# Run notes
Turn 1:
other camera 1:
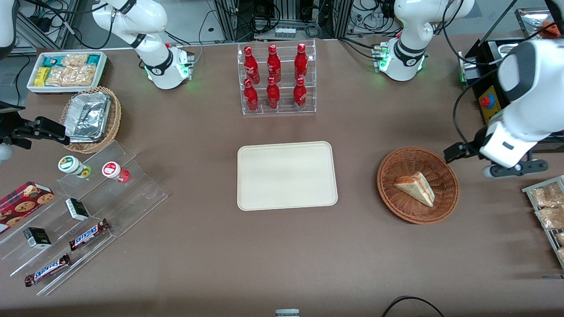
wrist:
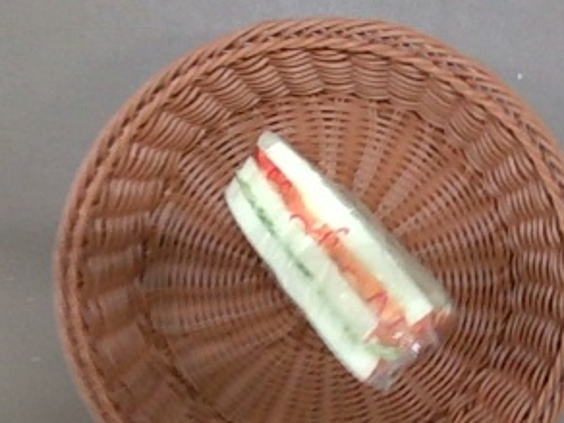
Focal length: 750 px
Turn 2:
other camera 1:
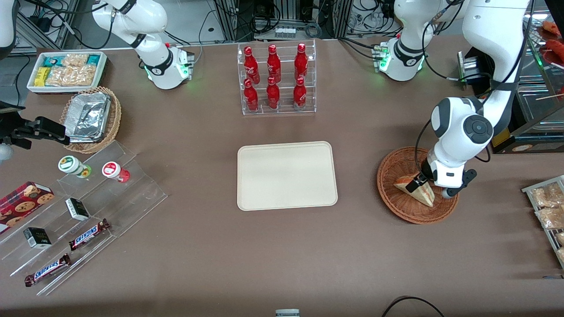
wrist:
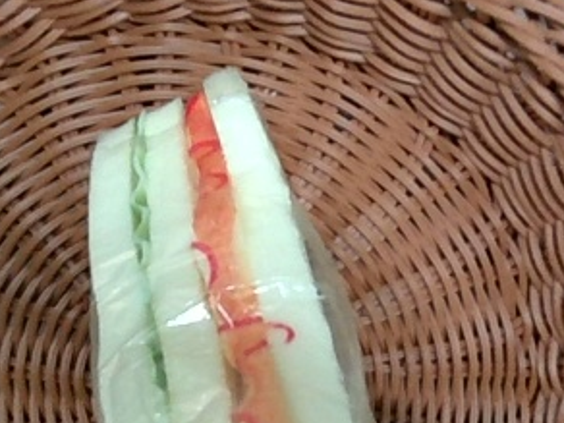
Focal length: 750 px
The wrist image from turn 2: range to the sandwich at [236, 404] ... 14.0 cm
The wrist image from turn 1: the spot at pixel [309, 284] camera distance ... 35.5 cm
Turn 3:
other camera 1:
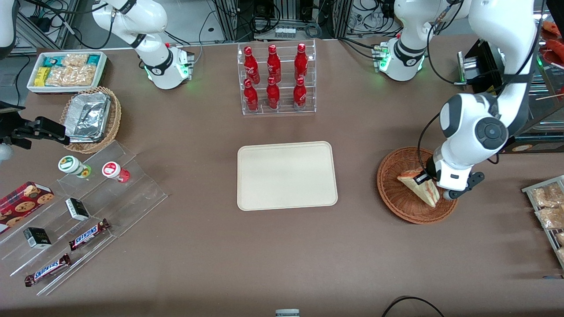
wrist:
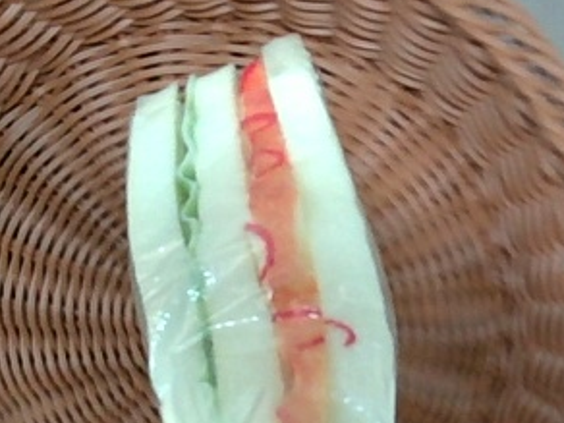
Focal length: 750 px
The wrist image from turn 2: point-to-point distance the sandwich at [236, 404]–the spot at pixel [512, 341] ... 12.4 cm
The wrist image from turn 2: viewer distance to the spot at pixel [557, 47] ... 19.0 cm
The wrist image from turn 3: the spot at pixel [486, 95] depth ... 24.9 cm
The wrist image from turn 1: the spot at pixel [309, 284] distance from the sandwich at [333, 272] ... 1.4 cm
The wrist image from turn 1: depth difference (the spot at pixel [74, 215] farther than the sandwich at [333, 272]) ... 6.2 cm
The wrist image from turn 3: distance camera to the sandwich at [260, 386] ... 14.1 cm
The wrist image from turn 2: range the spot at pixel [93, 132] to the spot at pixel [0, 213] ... 3.8 cm
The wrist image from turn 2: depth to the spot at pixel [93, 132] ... 23.5 cm
